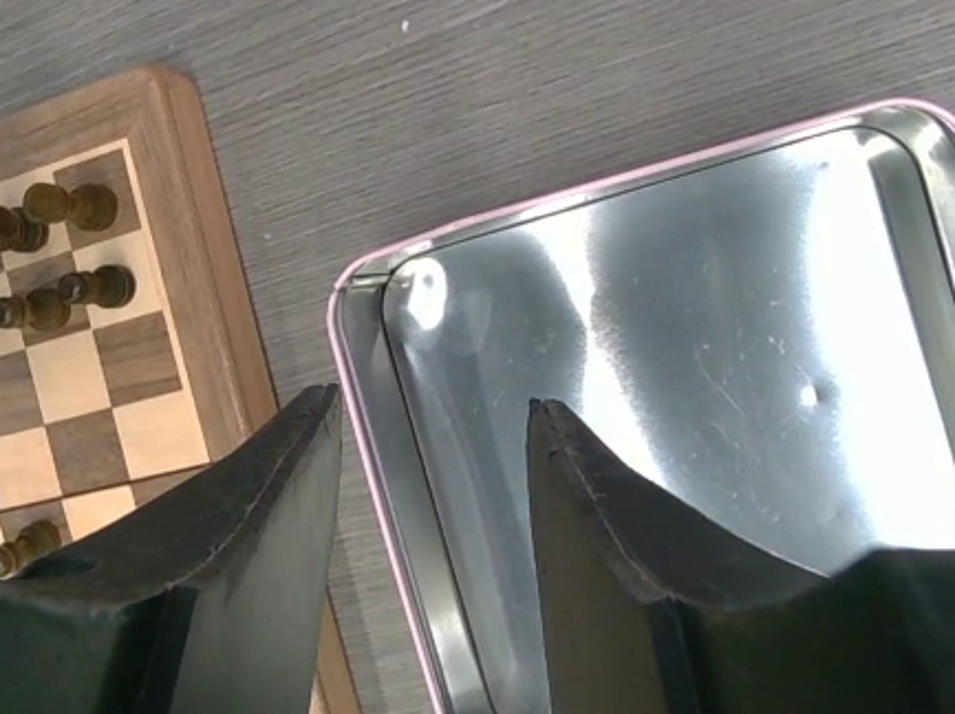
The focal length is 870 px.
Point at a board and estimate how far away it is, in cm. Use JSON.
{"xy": [87, 417], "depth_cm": 31.7}
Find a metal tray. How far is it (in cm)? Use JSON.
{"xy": [779, 314], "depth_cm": 27.8}
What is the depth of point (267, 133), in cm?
32.0
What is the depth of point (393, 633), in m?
0.321
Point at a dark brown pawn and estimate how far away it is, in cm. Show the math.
Pixel: (93, 208)
Edge pixels: (23, 207), (115, 207)
Apparent size = 115 - 23 = 92 px
True size: about 3.2 cm
Depth = focal length * true size / apparent size = 870 * 3.2 / 92 = 30.3 cm
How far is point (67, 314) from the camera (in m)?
0.315
